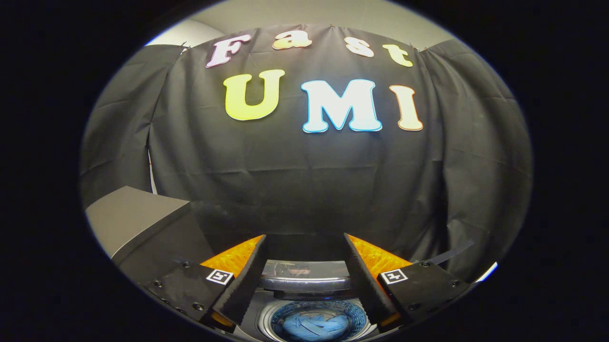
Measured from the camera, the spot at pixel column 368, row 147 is 58 centimeters away.
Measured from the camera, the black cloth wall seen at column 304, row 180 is 61 centimeters away.
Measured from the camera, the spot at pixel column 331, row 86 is 53 centimeters away.
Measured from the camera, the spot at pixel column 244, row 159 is 60 centimeters away.
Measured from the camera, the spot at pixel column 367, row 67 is 50 centimeters away.
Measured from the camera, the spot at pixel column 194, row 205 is 59 centimeters away.
